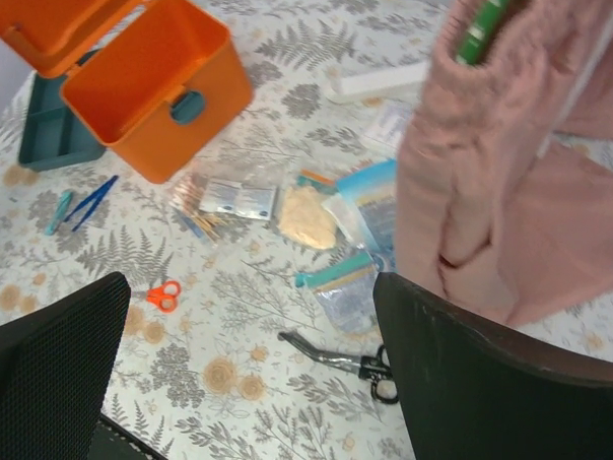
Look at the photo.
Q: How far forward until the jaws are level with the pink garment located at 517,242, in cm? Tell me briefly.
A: Around 20.2 cm to go.
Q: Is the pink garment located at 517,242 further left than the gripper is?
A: no
